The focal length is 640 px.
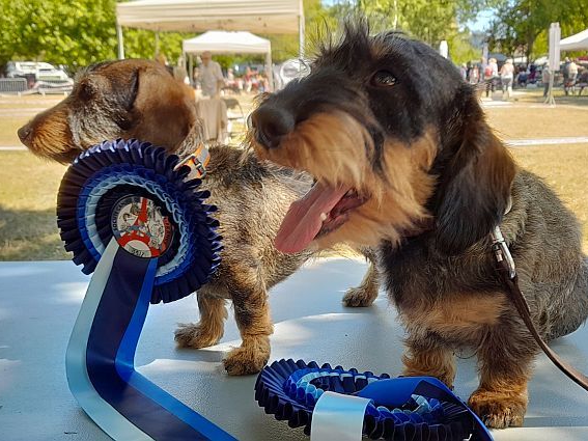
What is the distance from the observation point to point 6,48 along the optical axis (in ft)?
91.7

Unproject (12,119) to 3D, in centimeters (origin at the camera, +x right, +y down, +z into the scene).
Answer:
(-790, -283, 1810)

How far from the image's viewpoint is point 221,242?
2485 mm

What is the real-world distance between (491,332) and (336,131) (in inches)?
34.7

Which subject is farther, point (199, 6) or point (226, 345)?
point (199, 6)

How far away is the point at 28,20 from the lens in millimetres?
27478

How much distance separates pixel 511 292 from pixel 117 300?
1418 mm

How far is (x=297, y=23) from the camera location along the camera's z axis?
1373cm

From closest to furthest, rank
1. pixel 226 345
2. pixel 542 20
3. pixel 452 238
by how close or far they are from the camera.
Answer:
1. pixel 452 238
2. pixel 226 345
3. pixel 542 20

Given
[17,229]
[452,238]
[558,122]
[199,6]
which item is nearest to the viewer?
[452,238]

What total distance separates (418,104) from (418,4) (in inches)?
925

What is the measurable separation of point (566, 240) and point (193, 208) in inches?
53.9

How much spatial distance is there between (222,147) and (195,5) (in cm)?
1041

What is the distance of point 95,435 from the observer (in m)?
2.02

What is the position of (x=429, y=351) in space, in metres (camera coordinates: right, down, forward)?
(0.50, 0.48, 2.35)

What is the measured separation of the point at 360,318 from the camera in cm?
316

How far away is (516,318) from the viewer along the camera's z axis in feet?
6.73

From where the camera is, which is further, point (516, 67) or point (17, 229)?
point (516, 67)

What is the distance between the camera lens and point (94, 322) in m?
2.42

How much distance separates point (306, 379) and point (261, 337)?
516mm

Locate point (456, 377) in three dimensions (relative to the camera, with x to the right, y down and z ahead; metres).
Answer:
(0.64, 0.62, 2.53)

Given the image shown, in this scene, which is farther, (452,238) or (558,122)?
(558,122)

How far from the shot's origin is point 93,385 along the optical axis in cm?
226
